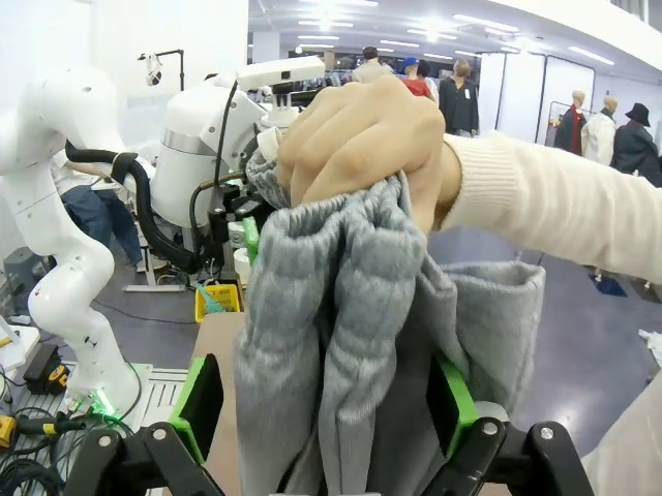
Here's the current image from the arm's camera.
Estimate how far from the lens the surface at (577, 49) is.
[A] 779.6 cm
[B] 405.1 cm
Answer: B
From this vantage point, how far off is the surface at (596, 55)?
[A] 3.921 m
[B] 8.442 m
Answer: A
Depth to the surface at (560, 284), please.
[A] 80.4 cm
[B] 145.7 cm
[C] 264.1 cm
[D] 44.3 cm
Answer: C
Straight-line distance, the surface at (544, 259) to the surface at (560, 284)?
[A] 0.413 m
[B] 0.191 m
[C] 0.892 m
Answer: A
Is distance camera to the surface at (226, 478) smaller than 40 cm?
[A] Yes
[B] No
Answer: B
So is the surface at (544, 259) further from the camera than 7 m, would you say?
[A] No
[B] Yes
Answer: A
